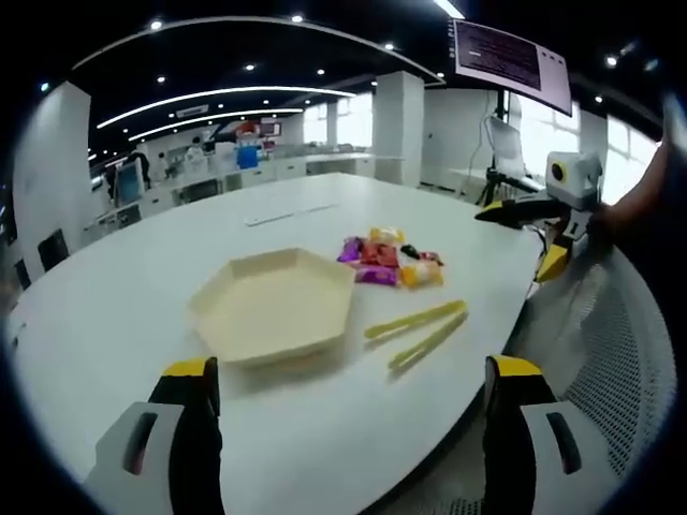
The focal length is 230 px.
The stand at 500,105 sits 75 cm from the camera.
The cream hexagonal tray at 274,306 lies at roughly 27 cm from the camera.
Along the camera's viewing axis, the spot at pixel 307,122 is 551 cm out.
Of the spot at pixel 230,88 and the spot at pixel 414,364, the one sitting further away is the spot at pixel 230,88.
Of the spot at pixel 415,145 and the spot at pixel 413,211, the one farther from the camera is the spot at pixel 415,145.
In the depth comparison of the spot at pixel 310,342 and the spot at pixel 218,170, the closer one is the spot at pixel 310,342.
